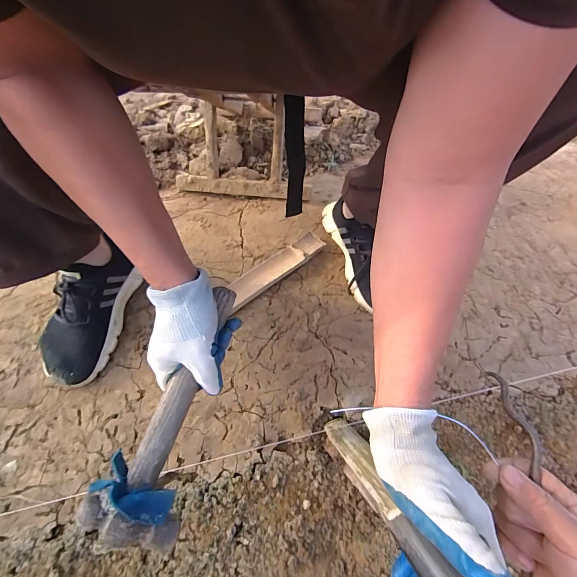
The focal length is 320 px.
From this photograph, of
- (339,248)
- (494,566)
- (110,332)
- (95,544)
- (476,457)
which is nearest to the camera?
(494,566)

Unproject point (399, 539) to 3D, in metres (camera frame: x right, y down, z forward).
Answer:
(0.090, 0.204, 0.263)

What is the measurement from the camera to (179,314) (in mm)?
323

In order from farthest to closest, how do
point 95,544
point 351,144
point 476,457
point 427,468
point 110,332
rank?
point 351,144
point 110,332
point 476,457
point 95,544
point 427,468

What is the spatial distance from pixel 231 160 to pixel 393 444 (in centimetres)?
64.2

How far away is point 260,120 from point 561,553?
0.858 meters

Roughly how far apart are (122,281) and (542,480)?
0.575 metres

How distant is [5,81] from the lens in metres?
0.234

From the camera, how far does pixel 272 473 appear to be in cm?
41.1

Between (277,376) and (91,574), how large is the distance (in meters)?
0.301

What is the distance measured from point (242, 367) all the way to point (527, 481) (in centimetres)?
34.5

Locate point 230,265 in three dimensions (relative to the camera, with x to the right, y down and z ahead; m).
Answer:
(-0.104, -0.042, 0.581)

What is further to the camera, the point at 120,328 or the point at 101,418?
the point at 120,328

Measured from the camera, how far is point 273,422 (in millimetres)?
447

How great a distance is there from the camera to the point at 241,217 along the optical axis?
0.654 m

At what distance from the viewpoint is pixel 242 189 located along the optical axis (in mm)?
673

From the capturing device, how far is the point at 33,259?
37.2 cm

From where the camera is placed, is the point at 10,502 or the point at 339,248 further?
the point at 339,248

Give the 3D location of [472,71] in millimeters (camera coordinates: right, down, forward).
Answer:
(112, -132, 197)

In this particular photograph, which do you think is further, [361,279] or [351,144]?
[351,144]

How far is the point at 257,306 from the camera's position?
53.2 centimetres

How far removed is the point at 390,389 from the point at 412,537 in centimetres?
11.3

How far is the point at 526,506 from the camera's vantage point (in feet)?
0.922
